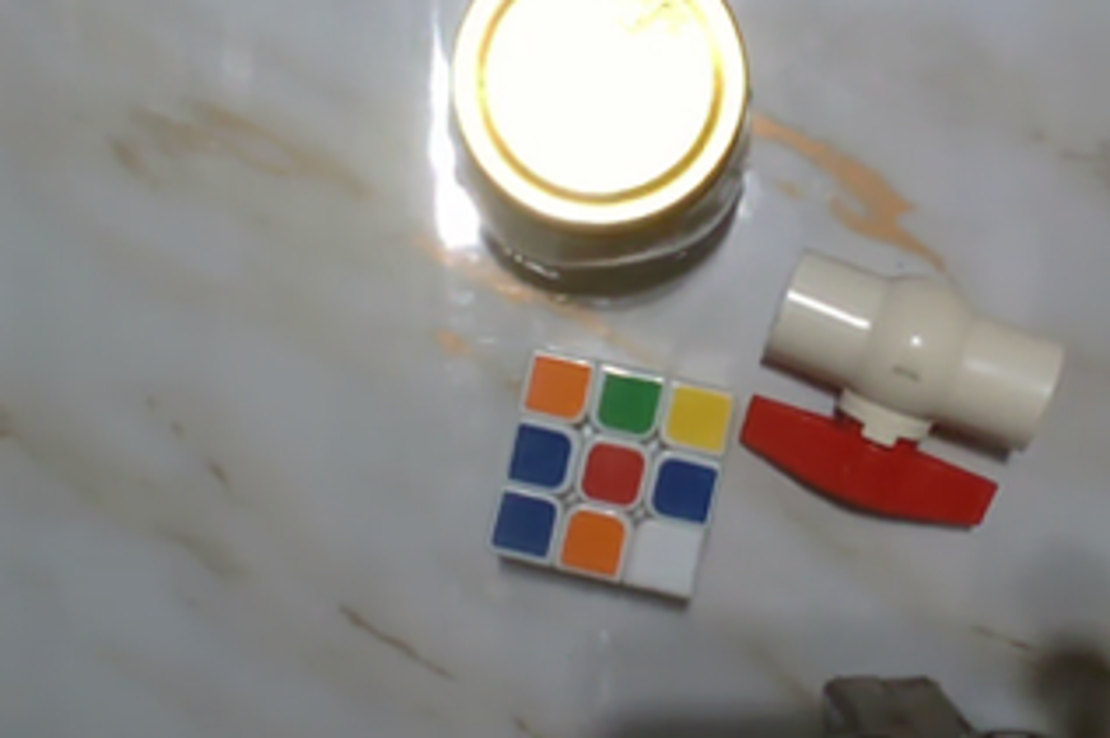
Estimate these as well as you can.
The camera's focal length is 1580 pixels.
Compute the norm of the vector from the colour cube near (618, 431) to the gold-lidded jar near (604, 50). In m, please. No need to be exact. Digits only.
0.10
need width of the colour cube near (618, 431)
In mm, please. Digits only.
52
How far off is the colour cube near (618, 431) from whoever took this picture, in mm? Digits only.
405
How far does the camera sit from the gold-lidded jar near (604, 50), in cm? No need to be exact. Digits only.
37
